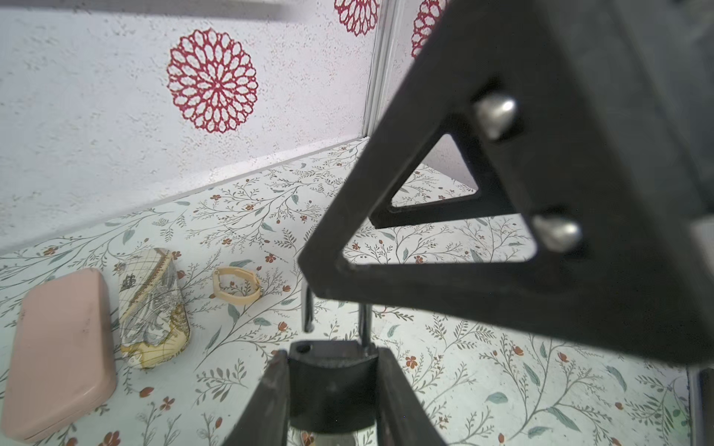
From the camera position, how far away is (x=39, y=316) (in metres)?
0.266

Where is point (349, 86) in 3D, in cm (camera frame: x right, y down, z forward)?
(3.9, -35.6, 70.6)

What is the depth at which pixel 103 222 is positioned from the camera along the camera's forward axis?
0.422 meters

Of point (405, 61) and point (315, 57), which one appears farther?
point (405, 61)

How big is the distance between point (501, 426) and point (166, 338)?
0.358 metres

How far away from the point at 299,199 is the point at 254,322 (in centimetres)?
25.7

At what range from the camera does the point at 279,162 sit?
656 mm

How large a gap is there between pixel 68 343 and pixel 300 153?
1.838 feet

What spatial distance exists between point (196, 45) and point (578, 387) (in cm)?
72.0

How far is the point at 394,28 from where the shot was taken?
65.5 centimetres

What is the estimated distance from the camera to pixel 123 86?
0.399 metres

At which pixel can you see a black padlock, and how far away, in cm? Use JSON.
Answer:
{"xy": [332, 385], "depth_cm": 8.3}

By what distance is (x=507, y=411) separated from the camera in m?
0.267

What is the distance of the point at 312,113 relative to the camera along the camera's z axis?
67.0cm

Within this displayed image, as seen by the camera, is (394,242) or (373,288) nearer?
(373,288)

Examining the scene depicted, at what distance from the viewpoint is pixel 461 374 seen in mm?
291

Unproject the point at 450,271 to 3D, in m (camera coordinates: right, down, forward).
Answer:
(0.028, 0.012, 0.061)

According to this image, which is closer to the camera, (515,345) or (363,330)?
(363,330)
